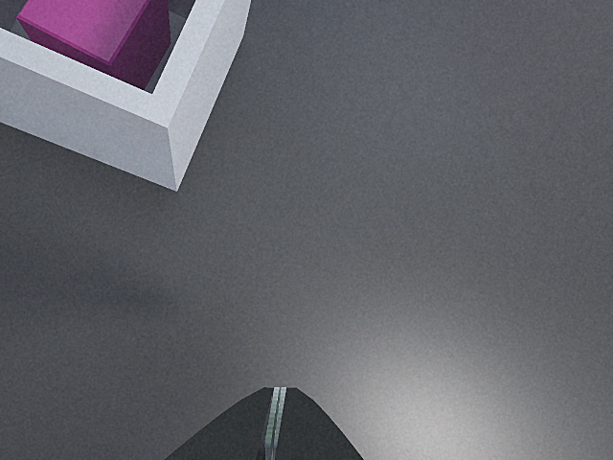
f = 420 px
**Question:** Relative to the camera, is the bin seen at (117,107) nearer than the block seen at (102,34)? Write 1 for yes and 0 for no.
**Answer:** 1

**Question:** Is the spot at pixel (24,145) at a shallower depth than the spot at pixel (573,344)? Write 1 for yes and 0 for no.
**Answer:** 1

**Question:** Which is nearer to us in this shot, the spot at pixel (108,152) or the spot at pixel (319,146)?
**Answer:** the spot at pixel (108,152)

